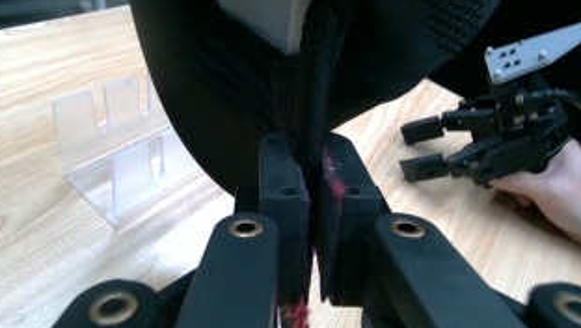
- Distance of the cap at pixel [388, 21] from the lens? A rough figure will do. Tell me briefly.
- Looking through the camera, the cap at pixel [388, 21] is about 3 in away.
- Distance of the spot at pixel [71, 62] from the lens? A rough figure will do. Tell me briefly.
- Looking through the camera, the spot at pixel [71, 62] is about 16 in away.
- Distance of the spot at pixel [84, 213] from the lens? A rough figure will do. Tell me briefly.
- Looking through the camera, the spot at pixel [84, 213] is about 11 in away.
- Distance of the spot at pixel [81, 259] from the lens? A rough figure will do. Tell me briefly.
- Looking through the camera, the spot at pixel [81, 259] is about 10 in away.
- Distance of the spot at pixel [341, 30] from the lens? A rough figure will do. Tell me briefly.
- Looking through the camera, the spot at pixel [341, 30] is about 3 in away.
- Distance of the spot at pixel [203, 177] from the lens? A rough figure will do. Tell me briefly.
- Looking through the camera, the spot at pixel [203, 177] is about 13 in away.
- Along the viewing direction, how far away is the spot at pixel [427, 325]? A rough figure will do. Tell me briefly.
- Looking through the camera, the spot at pixel [427, 325] is about 2 in away.
